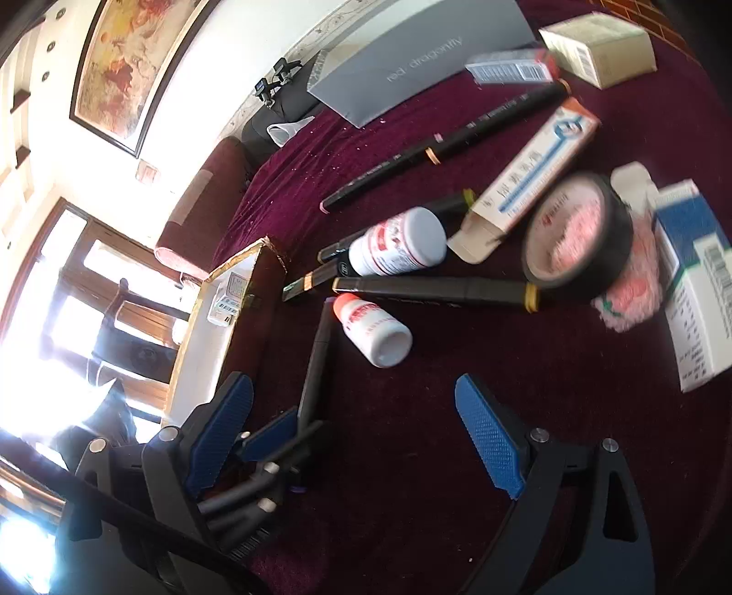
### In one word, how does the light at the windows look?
Overexposed

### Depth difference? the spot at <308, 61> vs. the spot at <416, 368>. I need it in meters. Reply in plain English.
That's about 0.954 m.

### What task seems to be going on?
Sorting or picking up tabletop items

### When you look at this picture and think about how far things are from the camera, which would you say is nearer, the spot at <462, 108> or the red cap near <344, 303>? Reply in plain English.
Closer: the red cap near <344, 303>

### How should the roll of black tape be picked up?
Grip it gently by its rim

